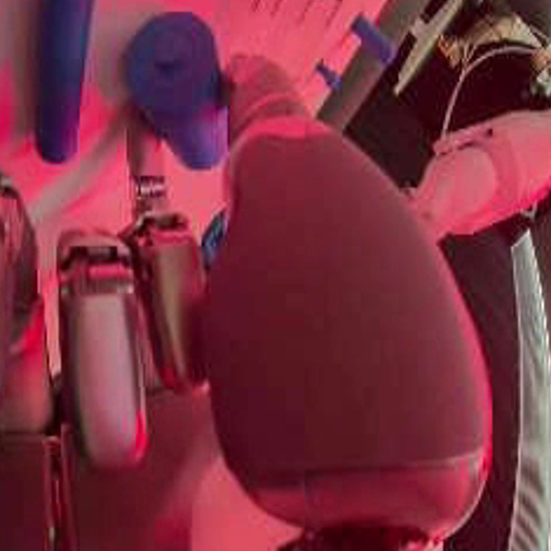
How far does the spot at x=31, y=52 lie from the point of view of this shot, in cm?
6.1 centimeters.
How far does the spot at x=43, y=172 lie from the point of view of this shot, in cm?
9.6 centimeters.
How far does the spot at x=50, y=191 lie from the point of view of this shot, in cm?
10.6 centimeters.
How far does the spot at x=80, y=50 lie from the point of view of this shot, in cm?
6.0 centimeters.
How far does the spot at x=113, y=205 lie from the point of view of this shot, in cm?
15.3 centimeters.
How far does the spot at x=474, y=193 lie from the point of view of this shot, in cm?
37.7 centimeters.
